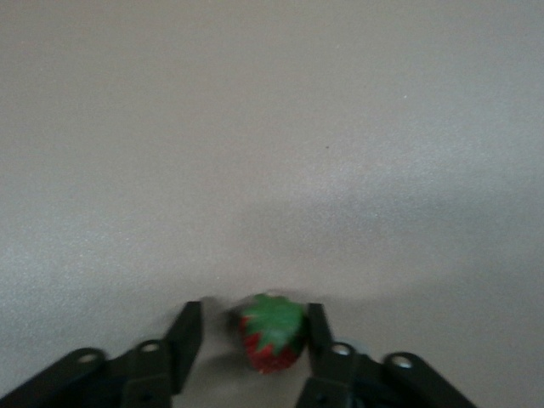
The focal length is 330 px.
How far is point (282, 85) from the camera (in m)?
0.173
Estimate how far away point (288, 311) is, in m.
0.138
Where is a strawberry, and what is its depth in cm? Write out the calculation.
Location: (273, 323)
Edge pixels: (272, 297), (272, 371)
Span in pixels = 371 - 297 = 74 px
Actual span ≈ 3.0 cm
Distance from the camera = focal length · actual span / span in pixels = 330 · 3.0 / 74 = 13.4 cm
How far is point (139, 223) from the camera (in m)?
0.160
